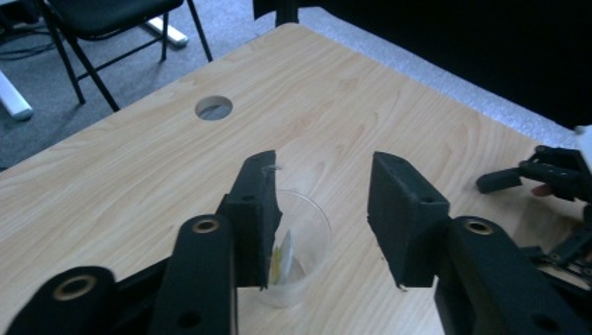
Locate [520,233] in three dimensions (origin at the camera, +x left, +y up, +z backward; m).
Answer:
(-0.232, -0.068, -0.312)

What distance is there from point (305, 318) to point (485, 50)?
111.5cm

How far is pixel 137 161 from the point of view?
1.152ft

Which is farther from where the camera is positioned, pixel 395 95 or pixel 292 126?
pixel 395 95

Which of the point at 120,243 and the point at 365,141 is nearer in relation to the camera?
the point at 120,243

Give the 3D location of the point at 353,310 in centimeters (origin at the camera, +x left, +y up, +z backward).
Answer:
(-5.0, -12.4, -26.2)

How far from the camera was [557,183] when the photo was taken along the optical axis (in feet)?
0.934

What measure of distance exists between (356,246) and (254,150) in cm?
16.3

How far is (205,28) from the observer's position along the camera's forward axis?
5.318 ft

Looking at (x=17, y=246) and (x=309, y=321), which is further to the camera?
(x=17, y=246)

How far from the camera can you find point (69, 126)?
120.8 cm

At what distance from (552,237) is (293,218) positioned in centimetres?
27.9

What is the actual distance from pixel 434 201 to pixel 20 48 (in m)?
2.108

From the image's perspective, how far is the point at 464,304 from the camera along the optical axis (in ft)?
0.221

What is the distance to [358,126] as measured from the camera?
1.303ft

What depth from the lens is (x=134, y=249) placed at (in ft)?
0.945

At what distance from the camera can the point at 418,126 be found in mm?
401
